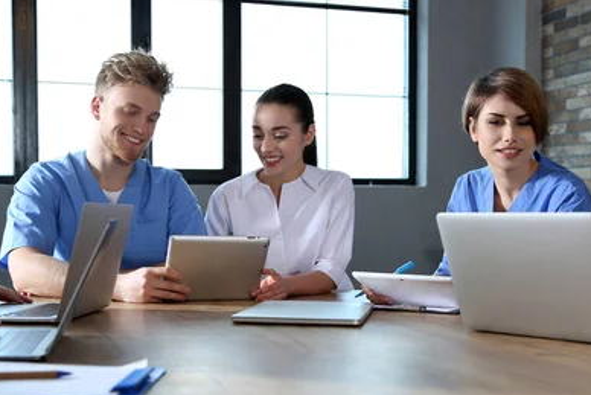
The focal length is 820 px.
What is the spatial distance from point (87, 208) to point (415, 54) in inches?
147

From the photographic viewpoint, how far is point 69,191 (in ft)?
7.72

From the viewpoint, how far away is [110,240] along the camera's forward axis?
1.54 m

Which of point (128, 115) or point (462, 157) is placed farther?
point (462, 157)

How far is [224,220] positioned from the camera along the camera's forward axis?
2777 mm

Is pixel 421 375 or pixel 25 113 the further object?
pixel 25 113

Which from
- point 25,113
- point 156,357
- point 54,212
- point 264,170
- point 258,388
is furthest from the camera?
point 25,113

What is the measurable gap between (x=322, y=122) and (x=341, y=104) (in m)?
0.17

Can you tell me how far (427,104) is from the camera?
15.6ft

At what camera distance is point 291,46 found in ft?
15.7

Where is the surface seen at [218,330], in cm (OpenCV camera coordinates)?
(-14, 25, 151)

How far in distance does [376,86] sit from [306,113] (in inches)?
88.3

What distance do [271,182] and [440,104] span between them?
220 cm

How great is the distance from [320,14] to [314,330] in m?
3.55

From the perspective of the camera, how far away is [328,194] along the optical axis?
2.80 m

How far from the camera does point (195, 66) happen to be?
4.58m

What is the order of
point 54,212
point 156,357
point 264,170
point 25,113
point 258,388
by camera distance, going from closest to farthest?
point 258,388, point 156,357, point 54,212, point 264,170, point 25,113

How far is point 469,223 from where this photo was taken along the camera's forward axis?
4.63ft

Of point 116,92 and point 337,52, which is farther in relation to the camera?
point 337,52

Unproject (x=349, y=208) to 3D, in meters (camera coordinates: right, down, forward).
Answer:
(0.18, 0.04, 2.77)

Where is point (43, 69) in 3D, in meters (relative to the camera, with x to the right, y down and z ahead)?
(-1.29, -0.65, 4.28)

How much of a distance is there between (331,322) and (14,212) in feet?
3.70

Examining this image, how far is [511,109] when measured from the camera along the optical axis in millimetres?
2355
